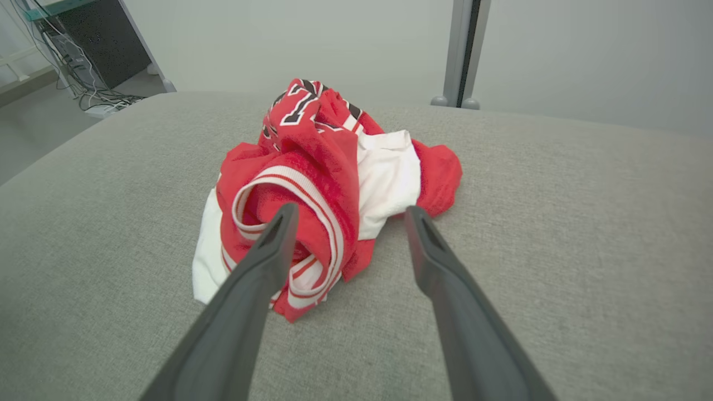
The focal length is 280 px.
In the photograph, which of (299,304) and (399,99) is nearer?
(299,304)

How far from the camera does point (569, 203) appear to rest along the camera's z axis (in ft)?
0.725

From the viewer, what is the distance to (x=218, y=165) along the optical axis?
0.310m

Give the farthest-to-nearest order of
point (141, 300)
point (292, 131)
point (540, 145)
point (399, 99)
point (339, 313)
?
1. point (399, 99)
2. point (540, 145)
3. point (141, 300)
4. point (339, 313)
5. point (292, 131)

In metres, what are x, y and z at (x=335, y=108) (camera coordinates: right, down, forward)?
(-0.017, -0.073, 0.224)

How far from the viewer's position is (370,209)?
18.6 centimetres

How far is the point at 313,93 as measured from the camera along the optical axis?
7.75 inches

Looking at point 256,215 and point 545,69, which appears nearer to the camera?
point 256,215

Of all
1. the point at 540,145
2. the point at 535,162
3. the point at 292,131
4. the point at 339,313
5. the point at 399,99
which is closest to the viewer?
the point at 292,131

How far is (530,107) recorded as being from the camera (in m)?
0.577

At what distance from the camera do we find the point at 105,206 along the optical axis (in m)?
0.288

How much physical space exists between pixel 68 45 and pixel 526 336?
98.25 inches

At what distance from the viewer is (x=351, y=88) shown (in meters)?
0.712

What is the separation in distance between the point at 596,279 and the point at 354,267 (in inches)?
6.37

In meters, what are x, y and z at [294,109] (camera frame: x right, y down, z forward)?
(-0.037, -0.055, 0.168)

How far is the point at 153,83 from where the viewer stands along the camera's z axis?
1725 millimetres

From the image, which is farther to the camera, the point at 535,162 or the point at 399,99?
the point at 399,99

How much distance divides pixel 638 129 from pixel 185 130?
58.8 cm

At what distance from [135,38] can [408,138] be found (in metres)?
2.489

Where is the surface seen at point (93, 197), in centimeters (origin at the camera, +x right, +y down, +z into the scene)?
(-30.2, 0.1, 30.2)

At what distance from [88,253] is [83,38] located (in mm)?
2155

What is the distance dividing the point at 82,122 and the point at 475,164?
2067mm

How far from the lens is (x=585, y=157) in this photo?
0.263m
